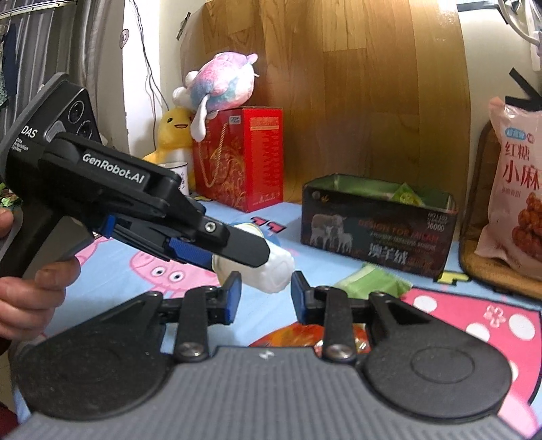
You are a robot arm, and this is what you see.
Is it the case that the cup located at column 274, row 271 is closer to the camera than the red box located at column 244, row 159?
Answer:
yes
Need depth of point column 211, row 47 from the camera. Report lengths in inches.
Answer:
The camera is 21.6 in from point column 211, row 47.
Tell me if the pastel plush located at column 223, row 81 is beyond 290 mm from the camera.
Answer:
yes
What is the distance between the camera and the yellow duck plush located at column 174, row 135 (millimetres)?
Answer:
It's about 540 mm away.
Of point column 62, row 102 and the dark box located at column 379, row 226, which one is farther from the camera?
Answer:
Probably the dark box located at column 379, row 226.
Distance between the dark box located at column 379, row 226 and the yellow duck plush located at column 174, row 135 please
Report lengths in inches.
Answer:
That's roughly 18.9 in.
